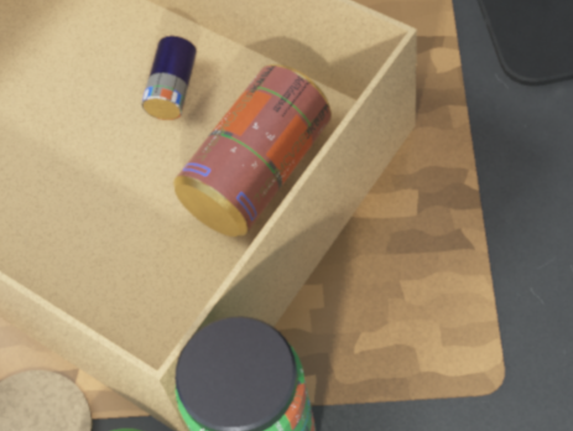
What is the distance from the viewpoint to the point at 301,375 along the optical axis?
653 millimetres

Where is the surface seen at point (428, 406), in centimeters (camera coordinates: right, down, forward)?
(9.7, 13.0, 75.7)

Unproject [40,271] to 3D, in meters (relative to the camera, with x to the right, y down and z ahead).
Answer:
(-0.186, 0.043, 0.830)

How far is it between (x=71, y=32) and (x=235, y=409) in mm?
440

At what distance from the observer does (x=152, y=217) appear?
0.844m

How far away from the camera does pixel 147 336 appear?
796 millimetres

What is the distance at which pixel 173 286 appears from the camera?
81.3 centimetres

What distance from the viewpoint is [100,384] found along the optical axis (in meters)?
0.784

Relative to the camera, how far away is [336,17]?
80.1 cm

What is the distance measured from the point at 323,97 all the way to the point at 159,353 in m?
0.224

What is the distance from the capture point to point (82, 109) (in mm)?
900

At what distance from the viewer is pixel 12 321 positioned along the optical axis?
2.621 feet

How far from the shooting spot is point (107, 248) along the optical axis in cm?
83.4

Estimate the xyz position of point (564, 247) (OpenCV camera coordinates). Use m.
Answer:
(0.202, 0.023, 0.805)
